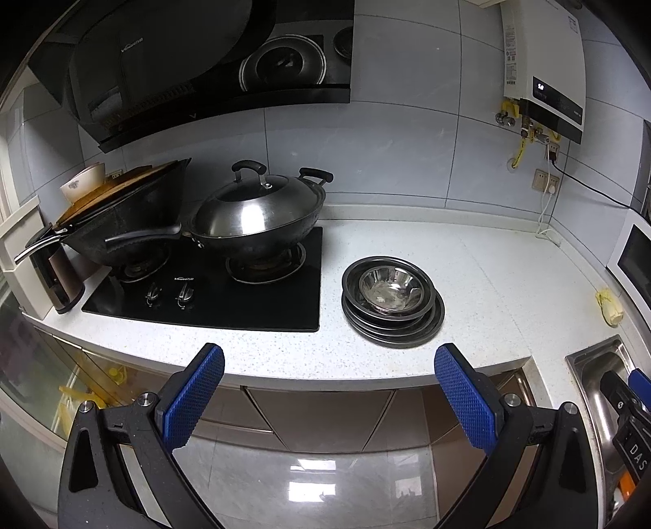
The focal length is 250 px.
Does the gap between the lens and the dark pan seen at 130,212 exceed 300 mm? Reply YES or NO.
YES
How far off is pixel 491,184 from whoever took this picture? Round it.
72 cm
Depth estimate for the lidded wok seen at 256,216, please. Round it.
44 cm
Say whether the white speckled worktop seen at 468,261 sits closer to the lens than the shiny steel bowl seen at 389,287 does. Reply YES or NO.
NO
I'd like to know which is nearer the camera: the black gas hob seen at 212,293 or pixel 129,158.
the black gas hob seen at 212,293
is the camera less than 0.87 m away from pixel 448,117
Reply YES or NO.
YES
